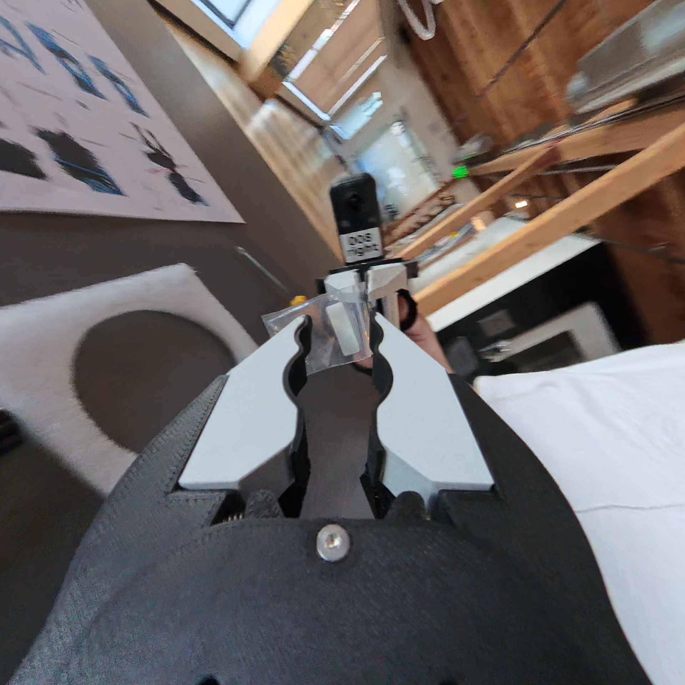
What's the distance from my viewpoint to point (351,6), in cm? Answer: 488.7
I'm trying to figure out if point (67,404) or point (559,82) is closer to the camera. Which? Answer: point (67,404)
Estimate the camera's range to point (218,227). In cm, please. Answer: 26.9
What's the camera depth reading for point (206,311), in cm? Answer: 19.2
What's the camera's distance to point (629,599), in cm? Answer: 14.5
